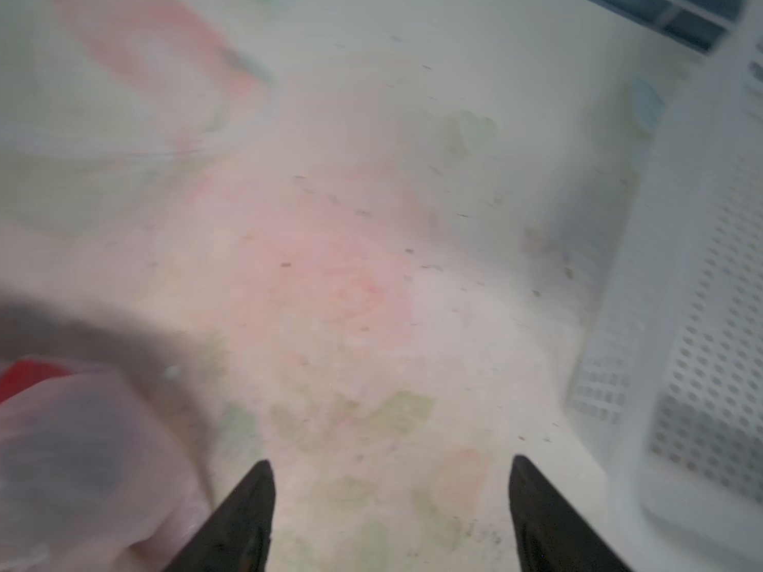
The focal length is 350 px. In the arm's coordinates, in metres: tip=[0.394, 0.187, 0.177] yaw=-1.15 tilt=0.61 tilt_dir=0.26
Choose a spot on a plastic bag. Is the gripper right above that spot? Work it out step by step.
Plastic bag: pixel (65, 481)
Going straight down, the gripper lands at: (356, 377)
Error right in the picture ≈ -0.145 m
Error up in the picture ≈ -0.034 m
Picture right, in the arm's axes = (cos(yaw), sin(yaw)) = (cos(-1.15), sin(-1.15)) = (0.408, -0.913)
Picture up, in the arm's axes = (-sin(yaw), cos(yaw)) = (0.913, 0.408)
Move = error right × picture right + error up × picture up = -0.145 × (0.408, -0.913) + (-0.034) × (0.913, 0.408) = (-0.090, 0.119) m
New position = tip + move = (0.394, 0.187) + (-0.090, 0.119) = (0.304, 0.306) m
Distance to move = √((-0.090)² + 0.119²) = 0.149 m
Lined up (within 0.02 m)? 0.149 ≥ 0.02, so no
